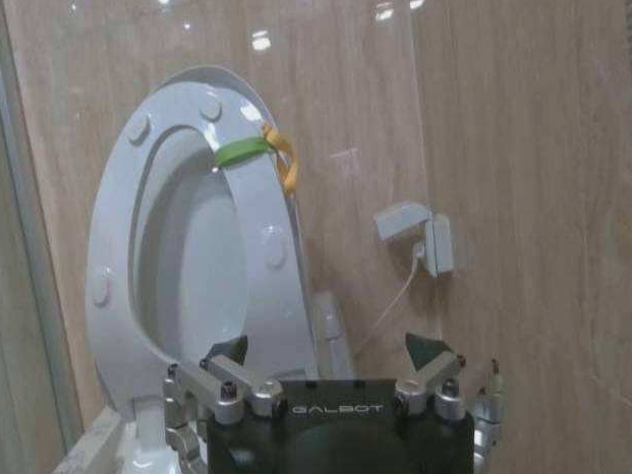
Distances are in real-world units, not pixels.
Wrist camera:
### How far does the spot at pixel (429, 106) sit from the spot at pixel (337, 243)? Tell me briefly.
I get 0.347 metres.

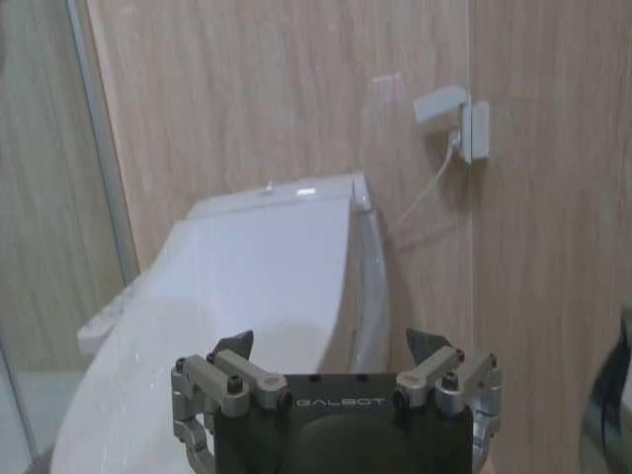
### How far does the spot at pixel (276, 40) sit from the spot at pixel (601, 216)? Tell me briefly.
I get 0.804 metres.

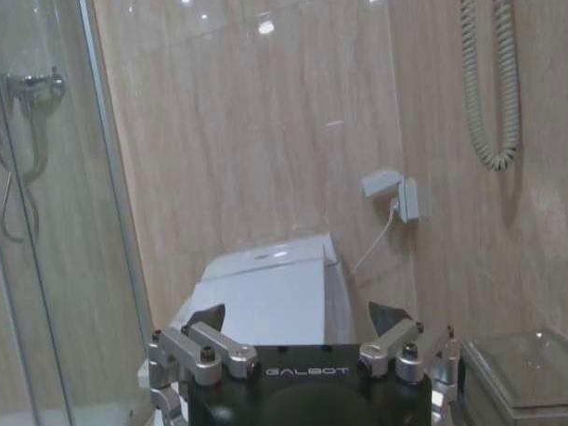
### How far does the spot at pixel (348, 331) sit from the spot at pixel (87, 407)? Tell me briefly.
I get 0.877 metres.

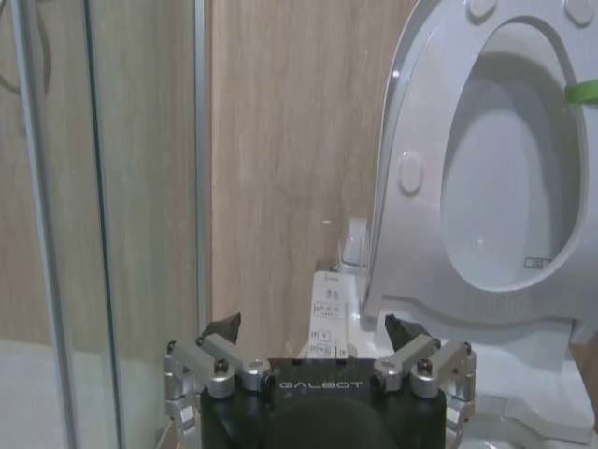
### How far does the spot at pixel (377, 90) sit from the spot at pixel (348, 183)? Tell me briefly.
I get 0.198 metres.

